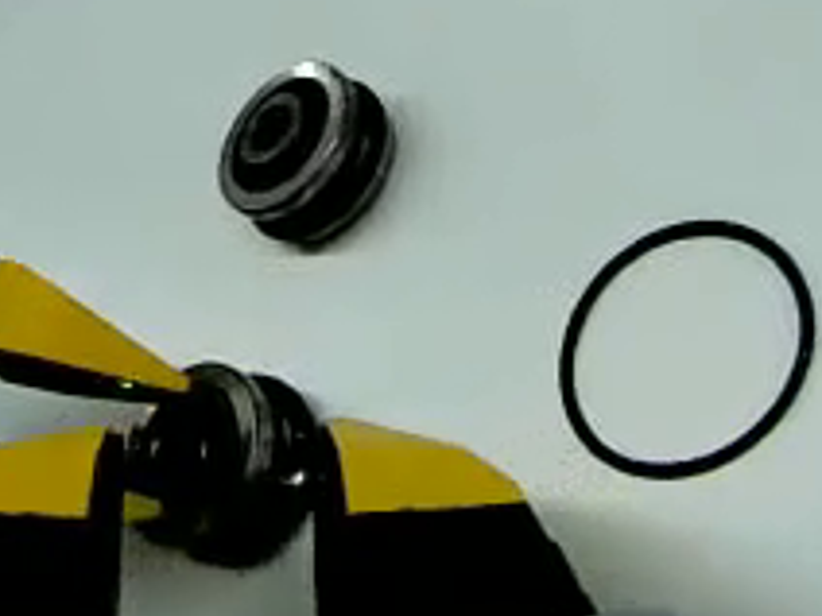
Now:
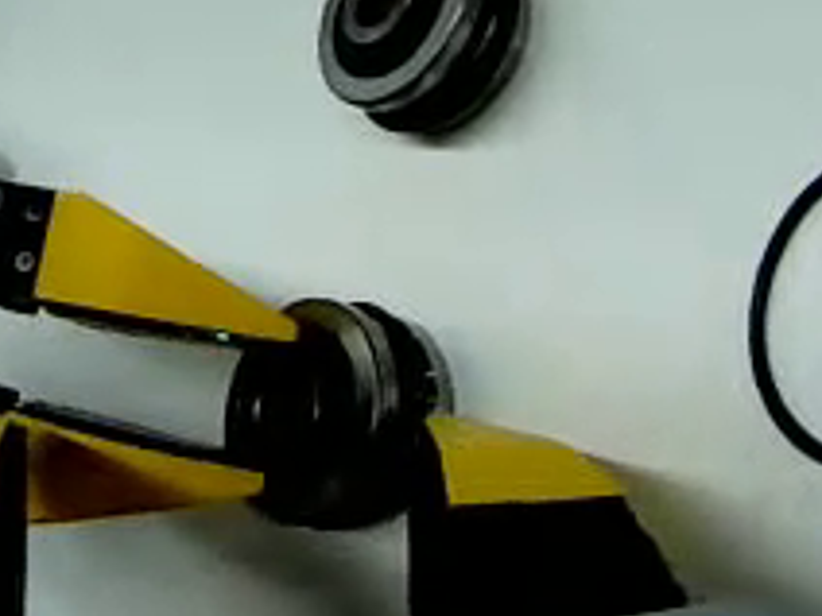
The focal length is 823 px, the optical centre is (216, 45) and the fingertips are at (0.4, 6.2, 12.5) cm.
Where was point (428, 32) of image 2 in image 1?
[309, 157]
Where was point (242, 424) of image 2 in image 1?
[142, 460]
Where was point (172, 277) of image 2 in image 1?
[90, 334]
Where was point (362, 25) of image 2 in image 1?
[256, 150]
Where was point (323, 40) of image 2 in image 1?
[222, 161]
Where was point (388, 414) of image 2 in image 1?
[262, 461]
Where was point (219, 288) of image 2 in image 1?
[128, 347]
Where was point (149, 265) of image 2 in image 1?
[71, 323]
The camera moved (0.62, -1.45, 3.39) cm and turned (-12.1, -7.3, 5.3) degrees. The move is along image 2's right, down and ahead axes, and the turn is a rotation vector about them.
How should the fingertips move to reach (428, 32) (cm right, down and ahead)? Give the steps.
Same point in image 1: (309, 157)
Lens distortion: small
Without the rotation = (309, 157) rotated by (12.1, 7.3, -5.3) degrees = (419, -31)
Shift in y = -31 - 32 = -63 px
Pixels from centre = -31 - 45 = -76 px
Depth = (focal length · move down - pixels from centre · move ahead) / shift = (823 · (-1.45) - (-76) · 3.39) / (-63) = (-1193.35 - (-257.64)) / (-63) = -935.71 / (-63) = 14.9 cm
Right of the camera = (x - centre x) · depth / focal length = (428 - 216) · 14.9 / 823 = 3.8 cm
Down from the camera = (y - centre y) · depth / focal length = (32 - 45) · 14.9 / 823 = -0.2 cm
Offset = (right, down, depth) - fingertips = (3.8, -0.2, 14.9) - (0.4, 6.2, 12.5) = (3.4, -6.4, 2.4) cm
Would the fingertips close on that exact spot? no
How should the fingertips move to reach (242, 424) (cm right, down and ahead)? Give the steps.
Same point in image 1: (142, 460)
Lens distortion: too large to triangulate
Depth by eye ≈ 13.7 cm
Right of the camera ≈ 0.5 cm
Down from the camera ≈ 6.8 cm
Offset = (right, down, depth) - fingertips = (0.5, 6.8, 13.7) - (0.4, 6.2, 12.5) = (0.1, 0.6, 1.2) cm
Would the fingertips close on that exact spot? maybe
